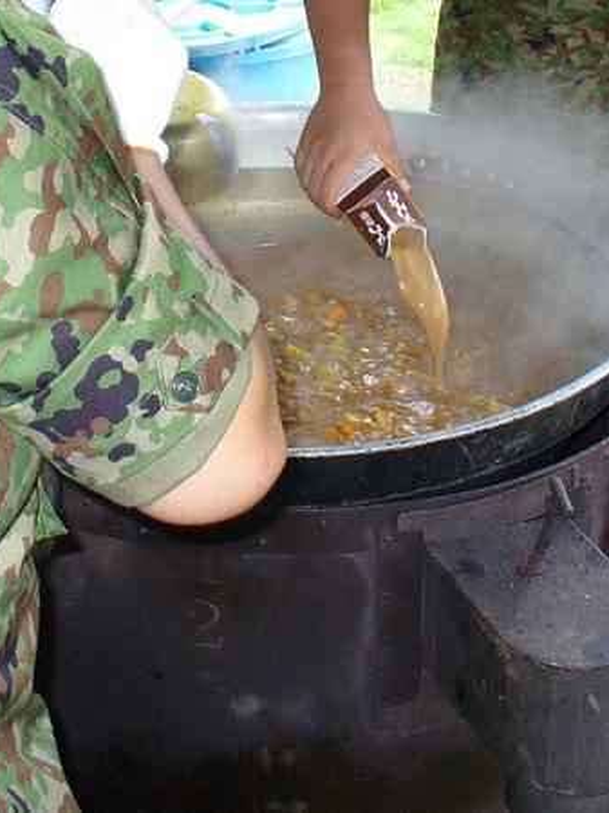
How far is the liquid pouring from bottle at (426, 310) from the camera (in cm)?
246.5
